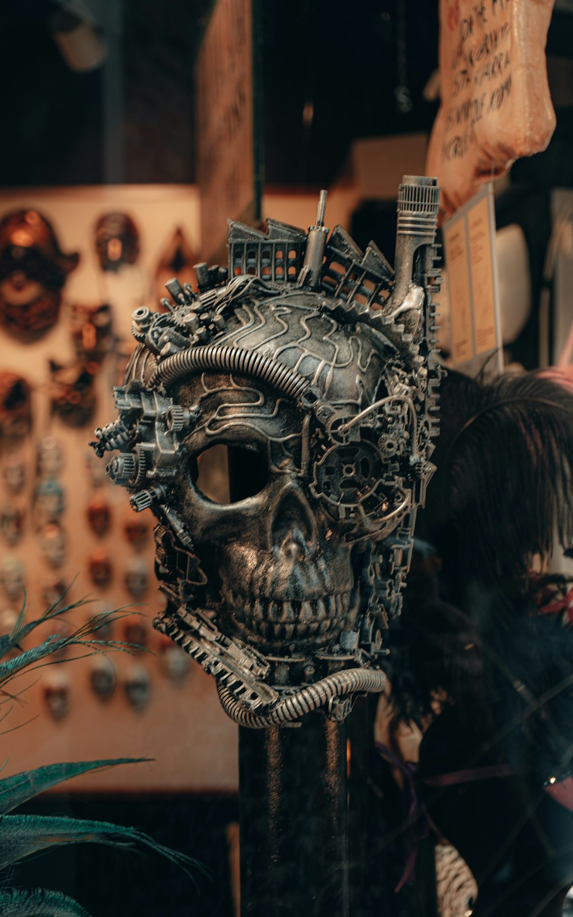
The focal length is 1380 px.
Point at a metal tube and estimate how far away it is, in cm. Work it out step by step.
Pixel: (413, 227)
Edges: (397, 305), (424, 176)
Span in pixels = √((424 − 397)² + (305 − 176)²) = 132 px
Physical span ≈ 8.0 cm
Depth = focal length × physical span ÷ span in pixels = 1380 × 8.0 ÷ 132 = 83.6 cm
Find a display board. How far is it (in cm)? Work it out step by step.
Pixel: (473, 287)
Edges: (471, 199), (477, 371)
Span in pixels = √((477 − 471)² + (371 − 199)²) = 172 px
Physical span ≈ 12.0 cm
Depth = focal length × physical span ÷ span in pixels = 1380 × 12.0 ÷ 172 = 96.3 cm
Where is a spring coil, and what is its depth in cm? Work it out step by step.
Pixel: (303, 698)
Edges: (230, 716), (384, 678)
Span in pixels = √((384 − 230)² + (716 − 678)²) = 159 px
Physical span ≈ 8.9 cm
Depth = focal length × physical span ÷ span in pixels = 1380 × 8.9 ÷ 159 = 77.2 cm
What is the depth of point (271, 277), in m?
0.829
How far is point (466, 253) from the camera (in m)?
0.959
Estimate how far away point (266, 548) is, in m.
0.778
